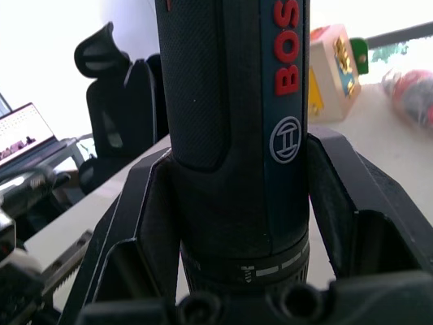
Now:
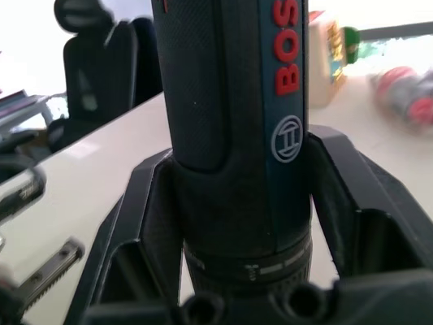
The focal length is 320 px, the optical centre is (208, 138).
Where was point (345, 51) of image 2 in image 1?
[355, 63]
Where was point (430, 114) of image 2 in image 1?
out of view
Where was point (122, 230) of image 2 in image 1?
on the gripper
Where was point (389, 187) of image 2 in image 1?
on the gripper
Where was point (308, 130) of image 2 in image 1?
on the gripper
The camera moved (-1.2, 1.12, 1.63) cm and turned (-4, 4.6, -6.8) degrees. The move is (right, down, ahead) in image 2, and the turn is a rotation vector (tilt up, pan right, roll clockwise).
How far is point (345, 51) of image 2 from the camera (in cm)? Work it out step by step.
In image 1: (355, 63)
Lens distortion: small
With the camera's turn undone = (355, 63) rotated by (4, -4.6, 6.8) degrees = (336, 58)
Parallax in x = 336 - 345 = -9 px, too small to triangulate
Depth by eye ≈ 64.5 cm
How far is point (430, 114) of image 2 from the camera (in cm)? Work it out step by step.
In image 1: out of view, so can't triangulate
Depth by eye ≈ 42.6 cm
